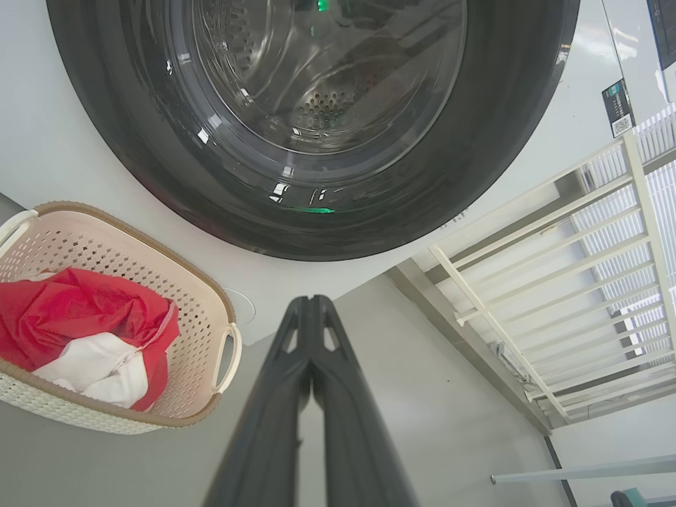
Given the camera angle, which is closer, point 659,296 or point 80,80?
point 80,80

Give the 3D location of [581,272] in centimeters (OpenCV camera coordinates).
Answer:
(128.8, 10.4, 185.4)

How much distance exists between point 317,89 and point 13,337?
45.2 cm

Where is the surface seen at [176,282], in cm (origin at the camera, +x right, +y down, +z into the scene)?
(-25.5, 4.7, 53.1)

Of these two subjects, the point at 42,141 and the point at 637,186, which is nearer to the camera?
the point at 42,141

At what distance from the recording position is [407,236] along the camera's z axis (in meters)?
0.45

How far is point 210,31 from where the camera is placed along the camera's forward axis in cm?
38.0

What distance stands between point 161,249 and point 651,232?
2.11 meters

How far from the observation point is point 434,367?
154.3 centimetres

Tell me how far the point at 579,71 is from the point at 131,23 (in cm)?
46.4

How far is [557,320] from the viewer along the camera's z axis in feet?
6.75

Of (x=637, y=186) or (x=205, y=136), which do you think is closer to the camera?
(x=205, y=136)

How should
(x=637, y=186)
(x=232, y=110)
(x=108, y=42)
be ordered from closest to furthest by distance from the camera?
1. (x=108, y=42)
2. (x=232, y=110)
3. (x=637, y=186)

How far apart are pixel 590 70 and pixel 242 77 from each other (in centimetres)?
39.2

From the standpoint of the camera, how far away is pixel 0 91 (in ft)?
1.20

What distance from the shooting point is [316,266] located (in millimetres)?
548

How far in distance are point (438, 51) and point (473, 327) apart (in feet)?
6.69

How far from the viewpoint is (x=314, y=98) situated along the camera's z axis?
0.42 metres

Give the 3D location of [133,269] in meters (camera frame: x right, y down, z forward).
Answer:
(-0.310, 0.025, 0.503)

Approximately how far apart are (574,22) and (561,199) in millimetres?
1551

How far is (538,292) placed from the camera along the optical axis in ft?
6.41

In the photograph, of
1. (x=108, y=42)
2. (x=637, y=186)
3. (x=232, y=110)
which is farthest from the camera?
(x=637, y=186)

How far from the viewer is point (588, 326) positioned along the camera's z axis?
2123mm
